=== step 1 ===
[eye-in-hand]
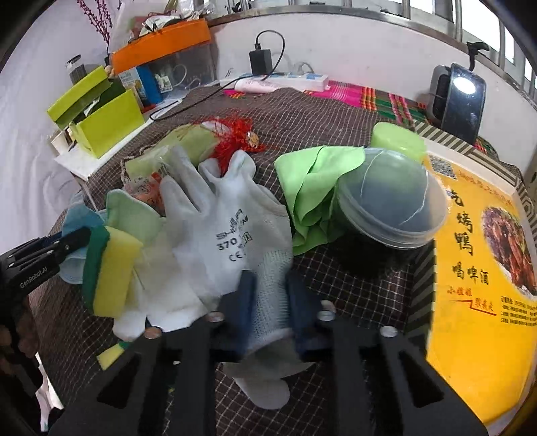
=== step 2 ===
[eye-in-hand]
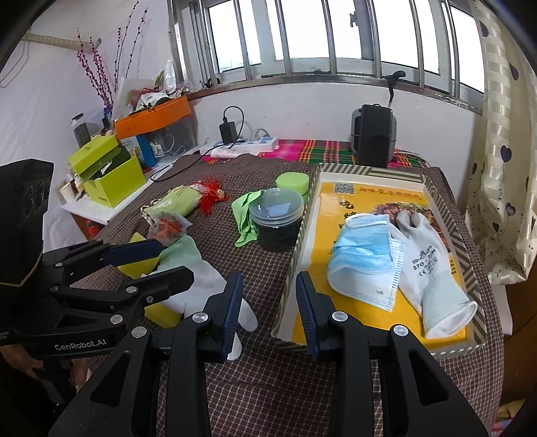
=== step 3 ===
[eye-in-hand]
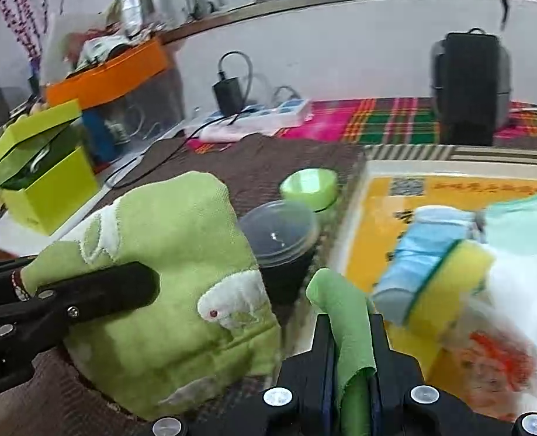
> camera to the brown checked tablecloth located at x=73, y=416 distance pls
About 25.2 cm from the camera.
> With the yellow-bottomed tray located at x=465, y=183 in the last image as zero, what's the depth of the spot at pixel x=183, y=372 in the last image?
Around -18.2 cm, I think.
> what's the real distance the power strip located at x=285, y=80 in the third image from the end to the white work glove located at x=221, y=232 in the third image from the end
It's about 39.3 cm.
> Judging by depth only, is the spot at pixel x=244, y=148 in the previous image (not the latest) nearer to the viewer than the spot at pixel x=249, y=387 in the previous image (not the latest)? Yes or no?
no
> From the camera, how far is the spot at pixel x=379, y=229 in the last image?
Looks like 32.4 cm.
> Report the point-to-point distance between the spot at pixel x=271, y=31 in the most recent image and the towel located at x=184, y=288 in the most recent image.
About 64.3 cm apart.
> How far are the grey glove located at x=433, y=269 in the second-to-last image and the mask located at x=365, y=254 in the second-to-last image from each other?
Approximately 8.9 cm.
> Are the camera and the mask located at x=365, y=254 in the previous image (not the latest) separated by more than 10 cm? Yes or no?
yes
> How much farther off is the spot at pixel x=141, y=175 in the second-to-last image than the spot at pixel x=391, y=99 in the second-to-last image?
Something like 10.0 cm.
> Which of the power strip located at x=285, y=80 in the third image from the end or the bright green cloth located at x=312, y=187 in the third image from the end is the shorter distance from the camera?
The bright green cloth, it seems.
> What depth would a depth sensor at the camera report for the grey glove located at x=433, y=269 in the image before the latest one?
The grey glove located at x=433, y=269 in the image before the latest one sits about 17.3 cm away.
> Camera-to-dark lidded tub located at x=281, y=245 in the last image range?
Approximately 26.8 cm.
